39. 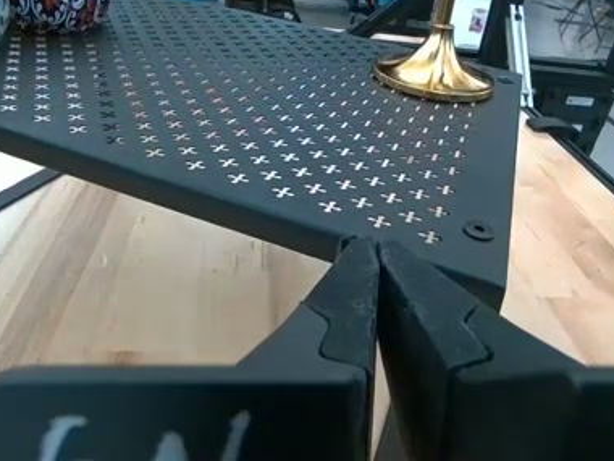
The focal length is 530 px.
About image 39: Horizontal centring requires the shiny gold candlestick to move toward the left.
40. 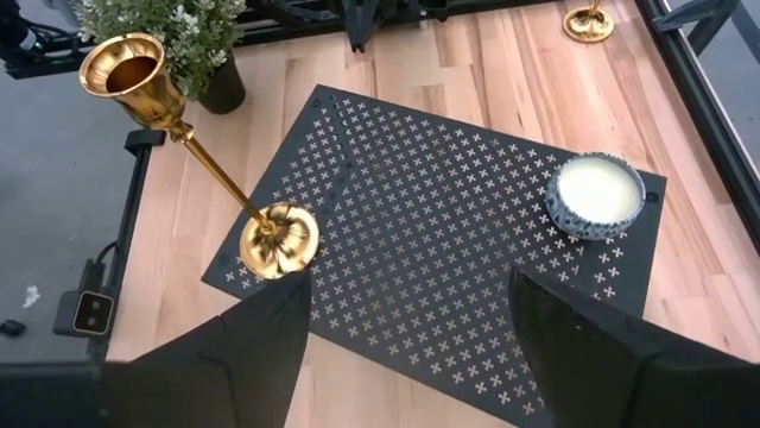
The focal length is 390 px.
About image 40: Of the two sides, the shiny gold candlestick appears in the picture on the left.
